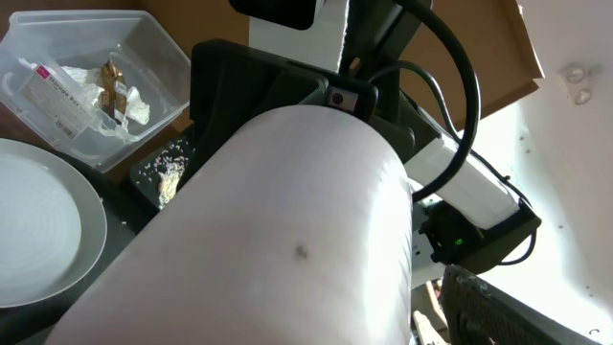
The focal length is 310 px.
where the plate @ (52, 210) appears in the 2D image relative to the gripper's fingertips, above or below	Above.
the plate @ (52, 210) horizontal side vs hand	Left.
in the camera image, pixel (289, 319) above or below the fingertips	Below.
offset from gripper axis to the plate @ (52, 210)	Left 303 mm / down 128 mm.
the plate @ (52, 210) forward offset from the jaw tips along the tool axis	237 mm.
